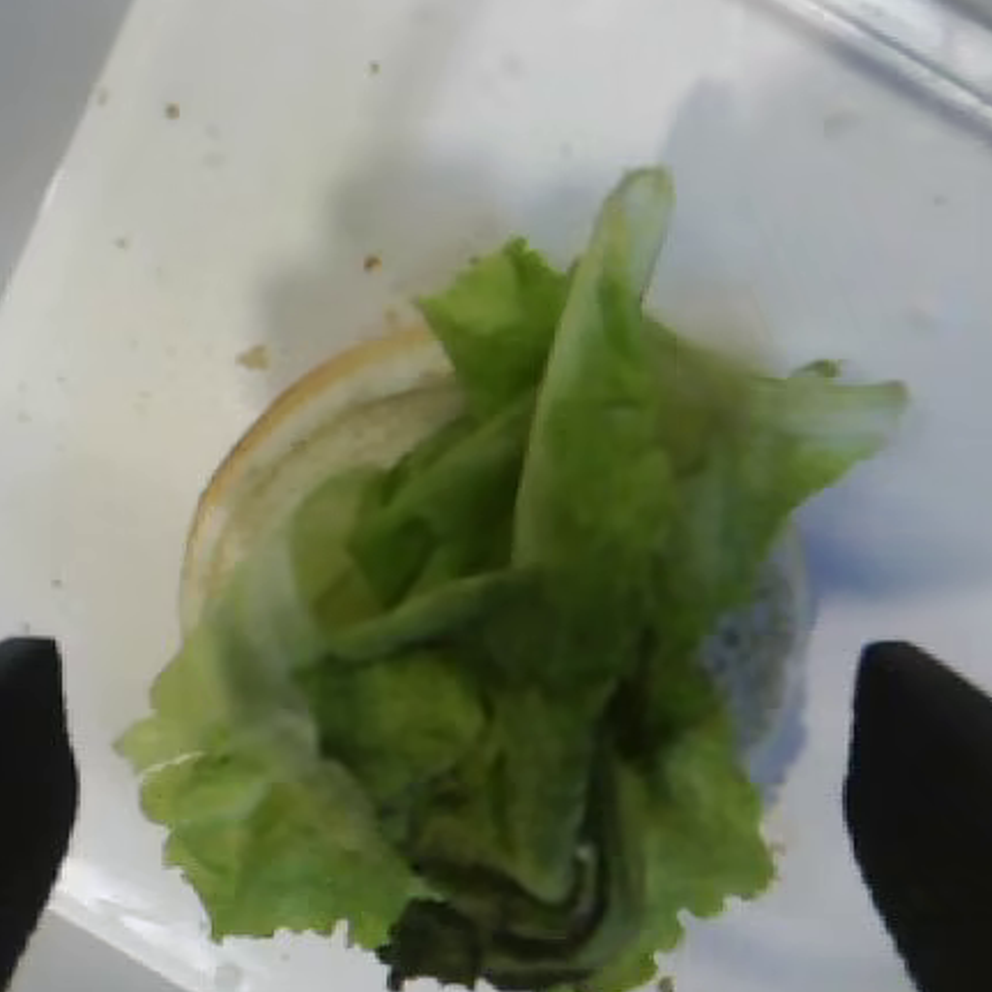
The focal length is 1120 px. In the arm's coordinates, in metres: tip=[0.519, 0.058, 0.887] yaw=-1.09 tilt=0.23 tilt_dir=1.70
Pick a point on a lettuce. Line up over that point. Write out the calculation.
Lettuce: at (546, 659)
Going straight down, the gripper lands at: (485, 659)
Error right in the image ≈ 0.007 m
Error up in the image ≈ 0.001 m
Image right, in the arm's axes = (cos(yaw), sin(yaw)) = (cos(-1.09), sin(-1.09)) = (0.462, -0.887)
Image up, in the arm's axes = (-sin(yaw), cos(yaw)) = (0.887, 0.462)
Move = error right × image right + error up × image up = 0.007 × (0.462, -0.887) + 0.001 × (0.887, 0.462) = (0.004, -0.006) m
Target = tip + move = (0.519, 0.058) + (0.004, -0.006) = (0.523, 0.052) m
Length of the move = √(0.004² + (-0.006)²) = 0.007 m
Lined up before moving (within 0.02 m)? 0.007 < 0.02, so yes
